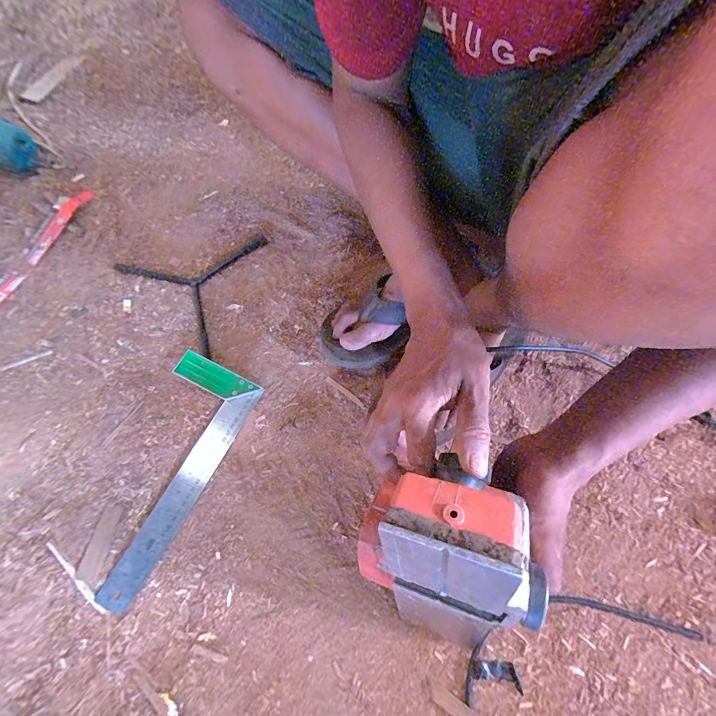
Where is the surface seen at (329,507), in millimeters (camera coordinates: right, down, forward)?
(-36, 190, 446)

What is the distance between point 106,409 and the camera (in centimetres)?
50.7

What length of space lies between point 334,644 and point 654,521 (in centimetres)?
40.3

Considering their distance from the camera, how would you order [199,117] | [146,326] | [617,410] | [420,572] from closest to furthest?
[420,572], [617,410], [146,326], [199,117]

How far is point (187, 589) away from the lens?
414mm

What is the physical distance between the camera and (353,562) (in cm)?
41.9

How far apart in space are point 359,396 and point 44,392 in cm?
47.2

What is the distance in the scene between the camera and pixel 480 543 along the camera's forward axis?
0.613ft

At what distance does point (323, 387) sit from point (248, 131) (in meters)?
0.608

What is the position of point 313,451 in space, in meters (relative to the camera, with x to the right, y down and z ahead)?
(-0.060, 0.125, 0.474)

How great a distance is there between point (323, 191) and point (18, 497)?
664 mm

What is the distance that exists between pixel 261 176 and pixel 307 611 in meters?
0.728

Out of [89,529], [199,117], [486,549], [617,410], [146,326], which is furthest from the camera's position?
[199,117]

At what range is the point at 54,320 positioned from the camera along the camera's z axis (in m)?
0.574

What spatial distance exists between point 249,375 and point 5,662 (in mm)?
413

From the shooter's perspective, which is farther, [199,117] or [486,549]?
[199,117]

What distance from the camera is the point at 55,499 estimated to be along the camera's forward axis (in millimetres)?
459

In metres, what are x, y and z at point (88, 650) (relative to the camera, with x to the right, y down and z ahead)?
(-0.301, 0.327, 0.393)

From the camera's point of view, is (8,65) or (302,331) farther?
(8,65)

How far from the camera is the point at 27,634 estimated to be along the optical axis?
404 millimetres

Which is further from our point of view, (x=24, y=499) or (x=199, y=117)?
(x=199, y=117)

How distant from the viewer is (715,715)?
0.357 meters

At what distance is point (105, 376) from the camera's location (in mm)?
528
